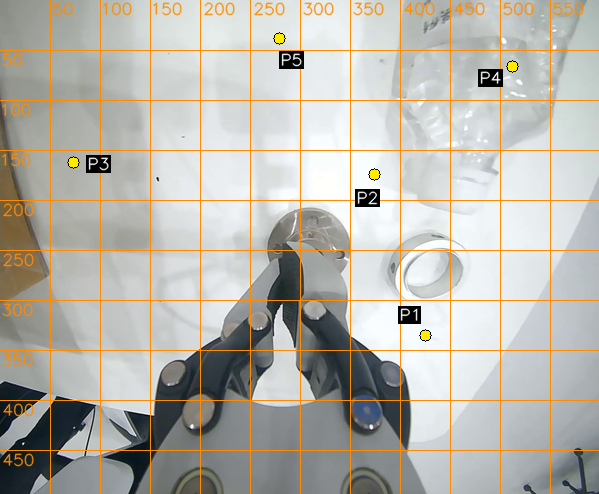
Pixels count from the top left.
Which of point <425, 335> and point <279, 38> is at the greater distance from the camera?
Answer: point <425, 335>
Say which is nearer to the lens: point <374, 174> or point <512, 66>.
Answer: point <512, 66>
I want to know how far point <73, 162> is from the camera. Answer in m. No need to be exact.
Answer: 0.15 m
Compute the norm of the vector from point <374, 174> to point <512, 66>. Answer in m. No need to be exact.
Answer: 0.08 m
